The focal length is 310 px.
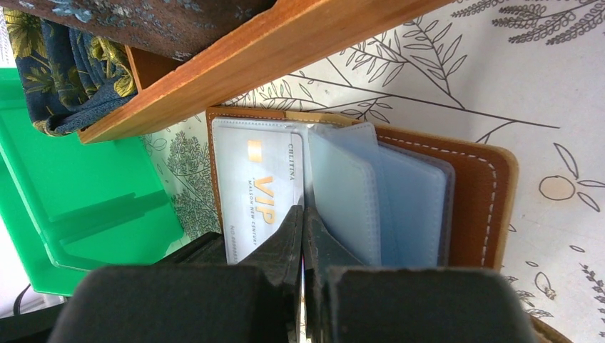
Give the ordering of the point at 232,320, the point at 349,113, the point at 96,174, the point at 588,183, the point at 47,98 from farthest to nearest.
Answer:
1. the point at 96,174
2. the point at 47,98
3. the point at 349,113
4. the point at 588,183
5. the point at 232,320

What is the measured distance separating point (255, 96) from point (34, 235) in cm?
24.7

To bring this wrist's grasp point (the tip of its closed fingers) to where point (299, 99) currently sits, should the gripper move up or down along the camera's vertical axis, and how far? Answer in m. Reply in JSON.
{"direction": "up", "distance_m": 0.053}

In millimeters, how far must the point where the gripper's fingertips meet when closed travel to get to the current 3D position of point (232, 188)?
46

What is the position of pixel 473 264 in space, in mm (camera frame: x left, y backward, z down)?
(-58, -106, 31)

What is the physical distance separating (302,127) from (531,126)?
0.082 meters

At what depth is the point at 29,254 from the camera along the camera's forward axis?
0.251m

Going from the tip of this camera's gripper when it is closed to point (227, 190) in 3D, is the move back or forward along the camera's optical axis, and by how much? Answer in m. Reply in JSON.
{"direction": "forward", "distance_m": 0.024}

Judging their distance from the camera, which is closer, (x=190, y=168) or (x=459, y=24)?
(x=459, y=24)

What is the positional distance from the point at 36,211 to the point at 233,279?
19.7cm

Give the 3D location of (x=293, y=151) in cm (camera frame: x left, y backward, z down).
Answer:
(0.5, -14.0, -1.1)

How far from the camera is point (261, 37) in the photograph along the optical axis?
8.5 cm

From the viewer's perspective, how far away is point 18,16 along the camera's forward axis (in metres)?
0.158

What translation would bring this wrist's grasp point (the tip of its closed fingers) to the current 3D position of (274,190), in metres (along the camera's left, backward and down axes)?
(0.015, -0.004, -0.011)

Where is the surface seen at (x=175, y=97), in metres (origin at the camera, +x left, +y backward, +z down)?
(0.054, -0.128, -0.032)

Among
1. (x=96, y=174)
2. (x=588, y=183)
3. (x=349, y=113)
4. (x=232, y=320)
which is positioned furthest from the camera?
(x=96, y=174)

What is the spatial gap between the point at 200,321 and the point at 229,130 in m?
0.138

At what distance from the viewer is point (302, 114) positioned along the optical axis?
0.141 metres

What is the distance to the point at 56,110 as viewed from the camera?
0.168 metres

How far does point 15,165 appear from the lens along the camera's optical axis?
0.567ft

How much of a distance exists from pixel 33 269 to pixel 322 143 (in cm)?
27.3

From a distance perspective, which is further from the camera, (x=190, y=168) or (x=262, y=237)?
(x=190, y=168)

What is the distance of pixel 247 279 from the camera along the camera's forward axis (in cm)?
3.3

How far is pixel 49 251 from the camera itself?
0.169 meters

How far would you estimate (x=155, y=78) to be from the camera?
0.131 meters

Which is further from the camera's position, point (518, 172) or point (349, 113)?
point (349, 113)

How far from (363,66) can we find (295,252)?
76mm
